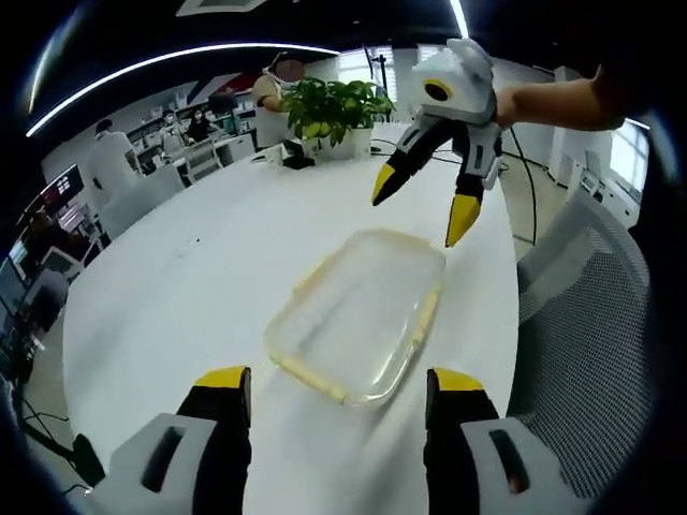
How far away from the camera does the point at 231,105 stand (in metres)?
3.253

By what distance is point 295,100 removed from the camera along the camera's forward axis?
61.5cm

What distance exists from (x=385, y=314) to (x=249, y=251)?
0.254m

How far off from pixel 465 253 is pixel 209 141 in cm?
330.0

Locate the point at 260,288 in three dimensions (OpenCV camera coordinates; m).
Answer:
(-0.110, 0.031, 0.302)

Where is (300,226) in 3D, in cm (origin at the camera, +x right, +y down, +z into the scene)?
(-7.3, -7.1, 41.2)

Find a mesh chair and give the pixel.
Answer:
[583,321]

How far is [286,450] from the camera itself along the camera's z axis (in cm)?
14.6

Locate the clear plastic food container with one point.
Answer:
(357, 315)

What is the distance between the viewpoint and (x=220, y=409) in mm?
65

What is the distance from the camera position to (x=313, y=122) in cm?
61.8

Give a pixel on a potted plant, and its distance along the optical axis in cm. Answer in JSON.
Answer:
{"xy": [336, 105], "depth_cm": 59.8}

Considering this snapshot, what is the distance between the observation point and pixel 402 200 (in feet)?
1.508

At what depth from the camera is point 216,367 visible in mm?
211

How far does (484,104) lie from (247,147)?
11.527 ft

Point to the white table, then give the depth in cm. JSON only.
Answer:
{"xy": [181, 312], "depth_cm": 27.6}

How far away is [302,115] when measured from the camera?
0.646 m

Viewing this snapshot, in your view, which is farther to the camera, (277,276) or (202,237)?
(202,237)

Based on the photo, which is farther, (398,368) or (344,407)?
(398,368)

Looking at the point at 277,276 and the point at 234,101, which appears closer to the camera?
the point at 277,276

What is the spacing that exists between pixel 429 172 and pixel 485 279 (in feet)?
1.450
